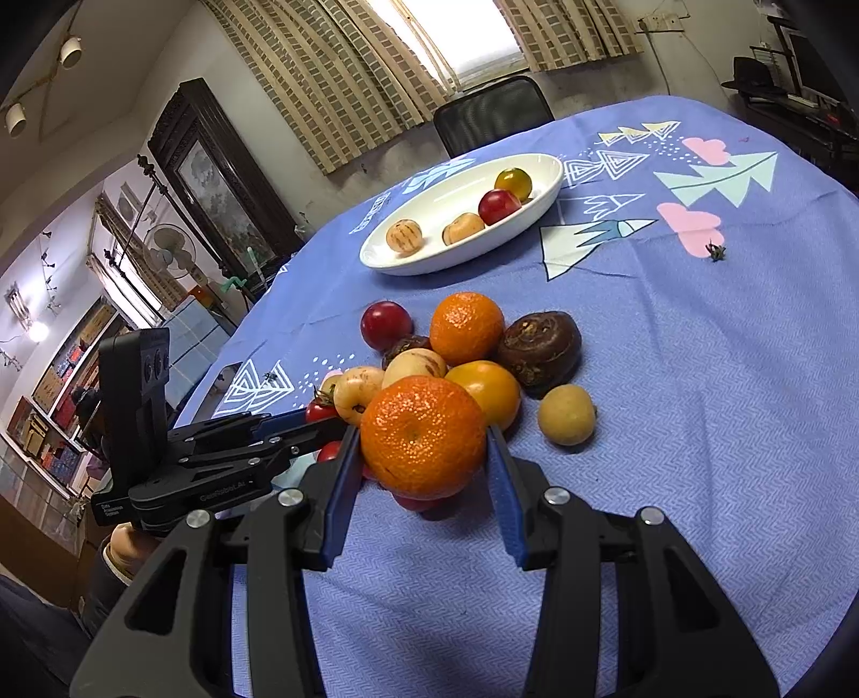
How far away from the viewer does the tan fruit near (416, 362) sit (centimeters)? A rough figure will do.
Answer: 17
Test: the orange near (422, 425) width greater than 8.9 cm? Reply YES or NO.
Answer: NO.
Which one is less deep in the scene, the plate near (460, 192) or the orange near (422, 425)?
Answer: orange
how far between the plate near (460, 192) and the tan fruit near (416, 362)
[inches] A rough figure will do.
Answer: 14
